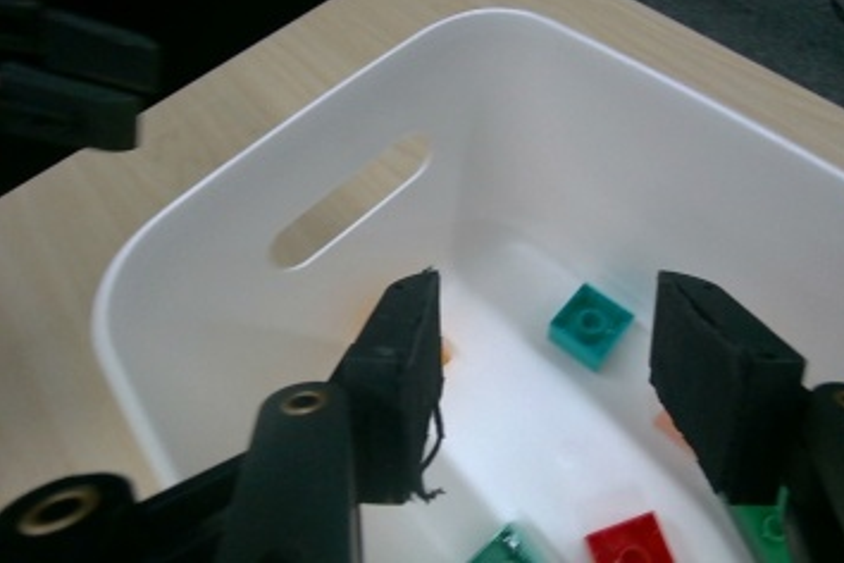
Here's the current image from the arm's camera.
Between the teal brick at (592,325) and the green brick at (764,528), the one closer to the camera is the green brick.
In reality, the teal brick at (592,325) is 3.2cm wide.
